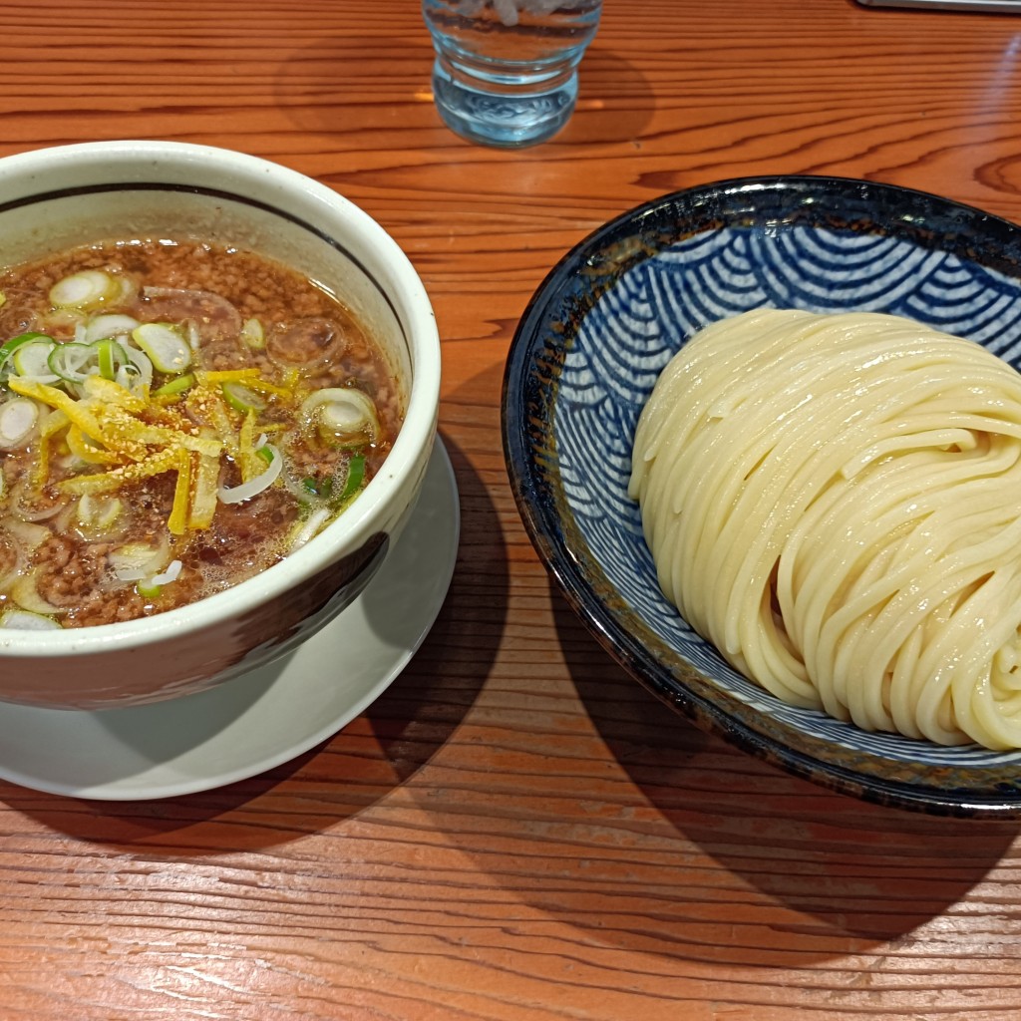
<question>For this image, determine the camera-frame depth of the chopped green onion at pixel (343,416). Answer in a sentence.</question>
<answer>I'd say 15.0 in.</answer>
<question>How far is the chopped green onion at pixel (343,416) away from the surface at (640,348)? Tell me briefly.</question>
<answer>Roughly 4.5 in in a straight line.</answer>
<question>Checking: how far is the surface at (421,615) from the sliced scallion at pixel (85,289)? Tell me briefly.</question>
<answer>Approximately 5.6 in.</answer>
